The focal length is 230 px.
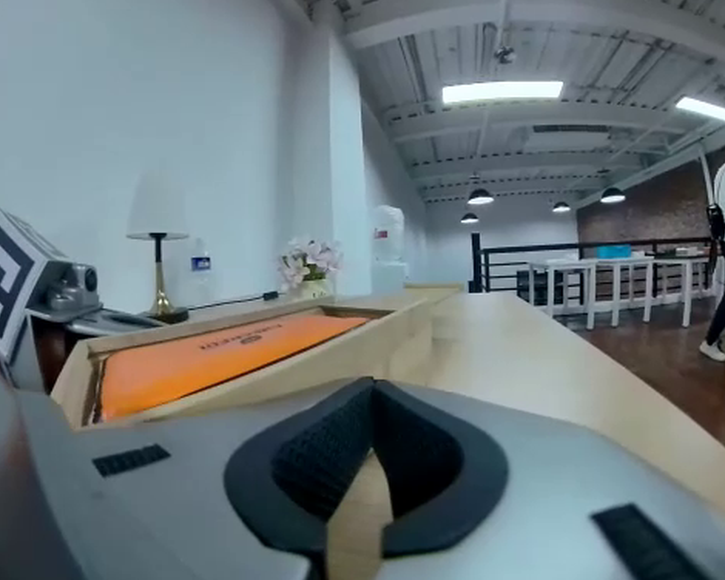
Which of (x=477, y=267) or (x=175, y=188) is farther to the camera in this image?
(x=477, y=267)

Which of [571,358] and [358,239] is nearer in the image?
[571,358]

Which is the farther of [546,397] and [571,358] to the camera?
[571,358]

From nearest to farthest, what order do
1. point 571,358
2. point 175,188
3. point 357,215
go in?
point 571,358
point 175,188
point 357,215

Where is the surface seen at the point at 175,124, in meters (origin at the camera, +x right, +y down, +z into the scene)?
(-0.676, -0.562, 0.580)

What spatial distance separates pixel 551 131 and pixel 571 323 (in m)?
2.752

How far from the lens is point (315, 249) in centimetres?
55.9

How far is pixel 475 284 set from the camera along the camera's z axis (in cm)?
377.8

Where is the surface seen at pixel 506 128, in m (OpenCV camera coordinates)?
(2.259, -2.495, 2.766)

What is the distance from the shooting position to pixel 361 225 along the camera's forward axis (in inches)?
60.61

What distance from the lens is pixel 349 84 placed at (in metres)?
1.308

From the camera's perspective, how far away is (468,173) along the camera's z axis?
4.003 metres

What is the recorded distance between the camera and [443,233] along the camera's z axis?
4733mm

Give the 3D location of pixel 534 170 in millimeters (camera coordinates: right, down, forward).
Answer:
(3530, -2393, 3705)

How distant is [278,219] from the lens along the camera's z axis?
114.4 centimetres

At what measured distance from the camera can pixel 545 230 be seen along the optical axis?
156.66 inches

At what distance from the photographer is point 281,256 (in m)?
0.569

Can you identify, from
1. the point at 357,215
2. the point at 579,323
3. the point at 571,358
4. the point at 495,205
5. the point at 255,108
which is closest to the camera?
the point at 571,358

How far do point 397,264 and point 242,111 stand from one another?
4.537 ft

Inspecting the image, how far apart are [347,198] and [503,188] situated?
445.3 centimetres

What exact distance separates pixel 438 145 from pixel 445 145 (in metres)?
0.121

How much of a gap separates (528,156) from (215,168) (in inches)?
197.78

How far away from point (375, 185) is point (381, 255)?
1.269 metres
